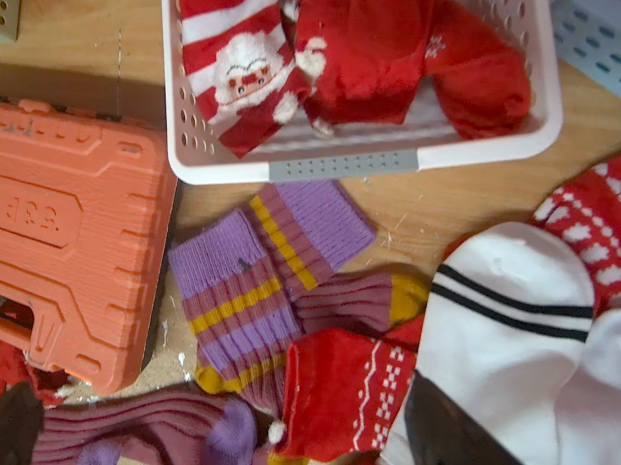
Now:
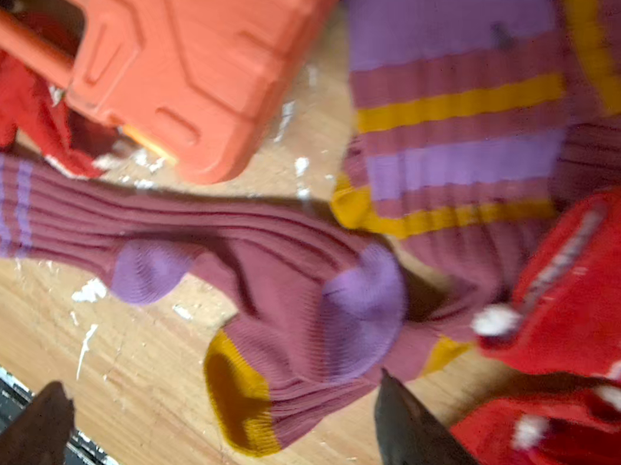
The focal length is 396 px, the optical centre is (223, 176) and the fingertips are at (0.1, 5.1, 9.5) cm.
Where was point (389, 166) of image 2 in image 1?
[215, 349]
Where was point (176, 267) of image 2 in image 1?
[112, 456]
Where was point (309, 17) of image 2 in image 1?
[140, 288]
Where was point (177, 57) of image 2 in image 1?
[82, 324]
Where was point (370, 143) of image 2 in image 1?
[200, 339]
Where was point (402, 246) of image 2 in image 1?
[244, 396]
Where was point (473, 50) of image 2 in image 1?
[233, 275]
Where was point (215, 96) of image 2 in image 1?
[104, 341]
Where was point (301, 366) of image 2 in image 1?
out of view
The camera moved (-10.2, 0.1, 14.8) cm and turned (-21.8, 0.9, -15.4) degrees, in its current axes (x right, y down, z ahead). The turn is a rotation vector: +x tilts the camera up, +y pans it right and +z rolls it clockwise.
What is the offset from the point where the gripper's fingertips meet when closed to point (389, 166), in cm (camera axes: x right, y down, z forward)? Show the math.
In image 1: (215, 349)
Lens distortion: small
Without the rotation = (215, 349) rotated by (21.8, -0.9, 15.4) degrees = (187, 182)
Disparity in x = 187 - 389 = -202 px
Pixels from centre = 187 - 223 = -36 px
Depth = (focal length × move right - pixels from centre × move ahead) / disparity = (396 × (-10.2) - (-36) × 14.8) / (-202) = (-4039.2 - (-532.8)) / (-202) = -3506.4 / (-202) = 17.4 cm
Right of the camera = (x - centre x) × depth / focal length = (389 - 223) × 17.4 / 396 = 7.3 cm
Down from the camera = (y - centre y) × depth / focal length = (166 - 176) × 17.4 / 396 = -0.4 cm
From the fingertips = (right, down, depth) - fingertips = (7.3, -0.4, 17.4) - (0.1, 5.1, 9.5) = (7.2, -5.5, 7.9) cm
Would closing now pinch that exact spot? no
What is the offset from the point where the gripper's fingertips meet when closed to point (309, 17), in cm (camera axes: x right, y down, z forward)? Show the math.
In image 1: (140, 288)
Lens distortion: small
Without the rotation = (140, 288) rotated by (21.8, -0.9, 15.4) degrees = (129, 110)
Disparity in x = 129 - 309 = -180 px
Pixels from centre = 129 - 223 = -94 px
Depth = (focal length × move right - pixels from centre × move ahead) / disparity = (396 × (-10.2) - (-94) × 14.8) / (-180) = (-4039.2 - (-1391.2)) / (-180) = -2648 / (-180) = 14.7 cm
Right of the camera ≈ 3.2 cm
Down from the camera ≈ -5.5 cm
From the fingertips = (right, down, depth) - fingertips = (3.2, -5.5, 14.7) - (0.1, 5.1, 9.5) = (3.1, -10.6, 5.2) cm
Would closing now pinch that exact spot? no
